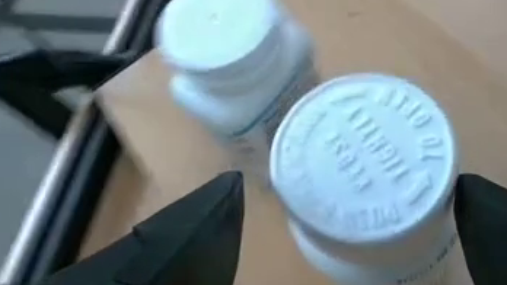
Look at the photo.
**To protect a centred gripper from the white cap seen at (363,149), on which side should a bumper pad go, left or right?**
right

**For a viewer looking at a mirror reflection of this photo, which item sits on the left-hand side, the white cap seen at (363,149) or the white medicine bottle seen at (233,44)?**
the white cap

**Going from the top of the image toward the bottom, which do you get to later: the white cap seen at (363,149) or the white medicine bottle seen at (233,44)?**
the white cap

